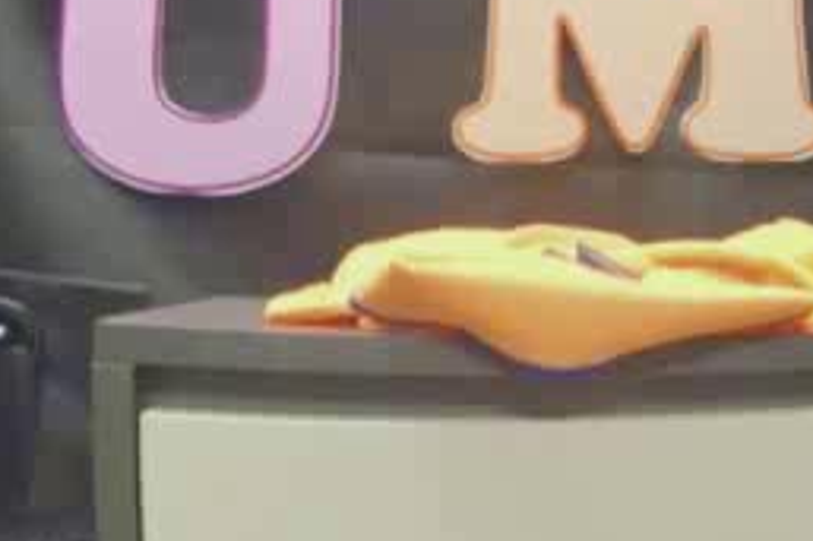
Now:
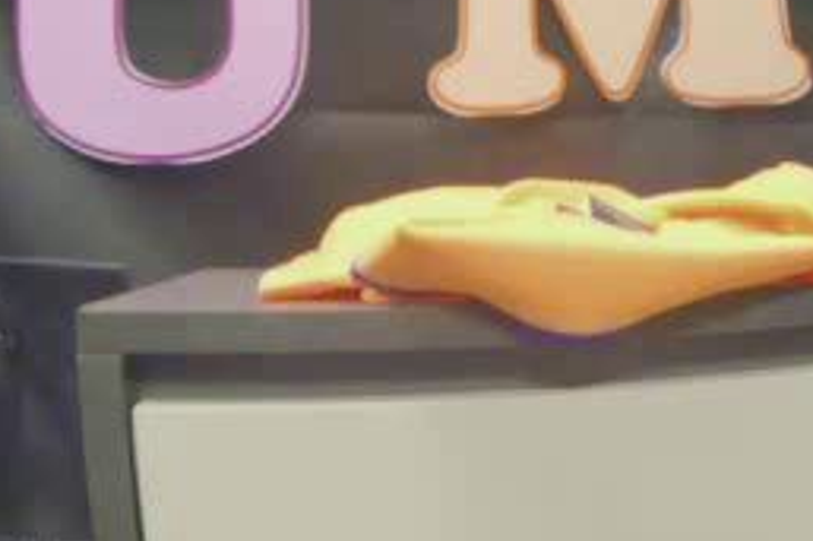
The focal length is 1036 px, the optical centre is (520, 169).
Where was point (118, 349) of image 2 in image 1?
[129, 360]
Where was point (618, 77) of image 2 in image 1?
[638, 129]
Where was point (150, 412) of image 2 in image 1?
[155, 421]
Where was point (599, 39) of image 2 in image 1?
[621, 91]
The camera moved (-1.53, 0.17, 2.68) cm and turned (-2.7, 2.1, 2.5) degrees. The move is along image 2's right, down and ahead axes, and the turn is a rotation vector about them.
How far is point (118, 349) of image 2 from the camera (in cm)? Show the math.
In image 1: (129, 360)
Lens distortion: too large to triangulate
Depth by eye ≈ 30.8 cm
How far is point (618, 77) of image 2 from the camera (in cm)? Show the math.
In image 1: (638, 129)
Lens distortion: too large to triangulate
Depth by eye ≈ 84.5 cm
